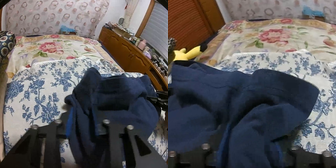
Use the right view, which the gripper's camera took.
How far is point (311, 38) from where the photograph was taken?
28.67 inches

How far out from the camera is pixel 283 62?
18.76 inches

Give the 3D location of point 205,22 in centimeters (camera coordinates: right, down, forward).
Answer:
(-50.7, -70.7, 108.2)

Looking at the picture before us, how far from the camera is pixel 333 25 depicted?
80.4 centimetres

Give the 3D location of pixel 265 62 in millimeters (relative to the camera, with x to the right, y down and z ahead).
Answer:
(62, -100, 521)

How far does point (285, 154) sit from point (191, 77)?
159 mm

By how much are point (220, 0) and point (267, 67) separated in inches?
78.73

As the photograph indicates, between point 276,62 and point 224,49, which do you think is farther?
point 224,49

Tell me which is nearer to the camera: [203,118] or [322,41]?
[203,118]

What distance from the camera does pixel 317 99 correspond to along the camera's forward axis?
13.0 cm

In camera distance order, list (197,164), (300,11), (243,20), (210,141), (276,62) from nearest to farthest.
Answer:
(197,164)
(210,141)
(276,62)
(243,20)
(300,11)

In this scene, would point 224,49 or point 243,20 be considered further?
point 243,20

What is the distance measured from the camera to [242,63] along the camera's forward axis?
22.24 inches

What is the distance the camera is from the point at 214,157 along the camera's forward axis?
66mm

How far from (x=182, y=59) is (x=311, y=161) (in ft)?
2.542

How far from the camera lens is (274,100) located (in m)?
0.122

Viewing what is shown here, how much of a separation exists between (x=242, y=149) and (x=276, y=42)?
0.791 m

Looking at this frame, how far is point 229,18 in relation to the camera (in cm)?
194.0

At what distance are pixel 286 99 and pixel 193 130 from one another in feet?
0.390

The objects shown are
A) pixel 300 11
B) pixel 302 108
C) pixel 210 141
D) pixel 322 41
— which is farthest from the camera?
pixel 300 11

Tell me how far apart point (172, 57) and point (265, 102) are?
35.7 centimetres

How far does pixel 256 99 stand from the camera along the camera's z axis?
124 millimetres

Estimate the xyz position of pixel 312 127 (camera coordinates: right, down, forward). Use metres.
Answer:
(0.068, 0.047, 0.109)
